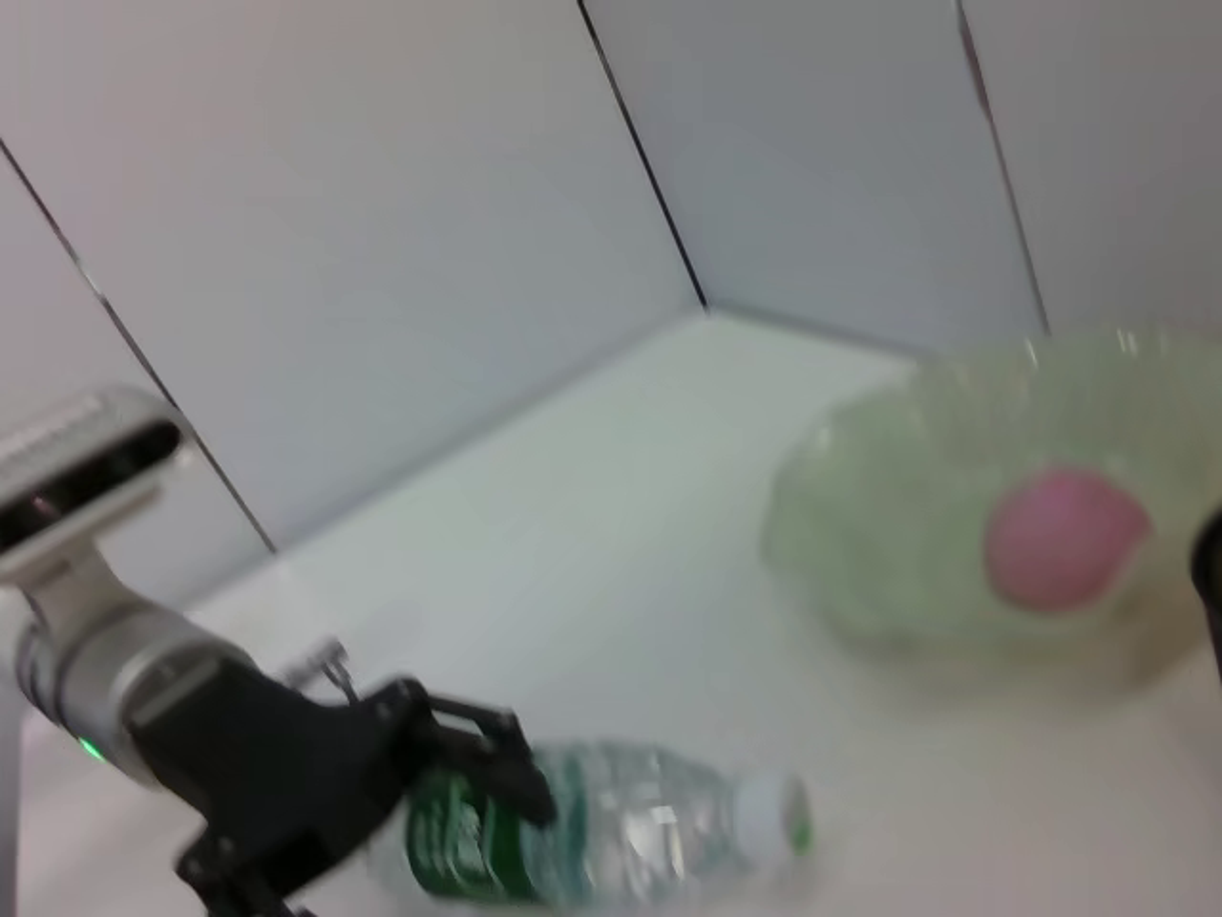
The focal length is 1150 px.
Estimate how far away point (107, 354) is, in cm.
79.5
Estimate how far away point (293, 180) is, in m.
0.811
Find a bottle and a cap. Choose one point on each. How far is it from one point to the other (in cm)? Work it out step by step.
Bottle: pixel (652, 826), depth ≈ 41.2 cm
Cap: pixel (774, 831), depth ≈ 39.2 cm
Difference in the image plane ≈ 4.1 cm
Depth difference = 41.2 - 39.2 = 2.0 cm
Straight-line distance = √(difference in the image plane² + depth difference²) = √(4.1² + 2.0²) = 4.6 cm
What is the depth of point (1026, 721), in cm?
43.8
